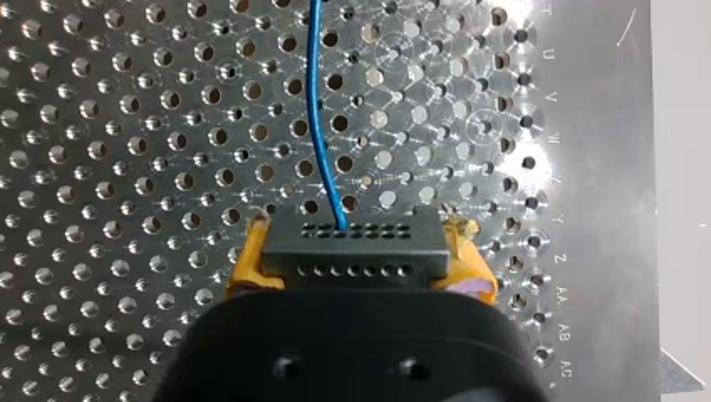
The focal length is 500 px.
From where the picture was taken, the black connector at (352, 247) is about 11.3 cm away.
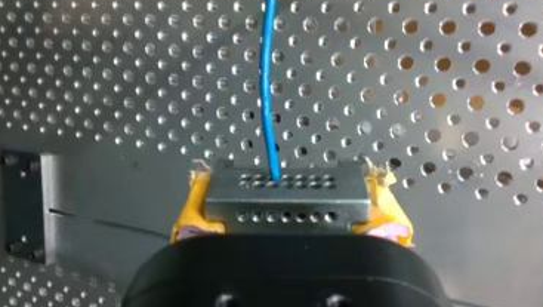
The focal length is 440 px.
From where the picture was taken, point (31, 263) is about 41.1 cm away.
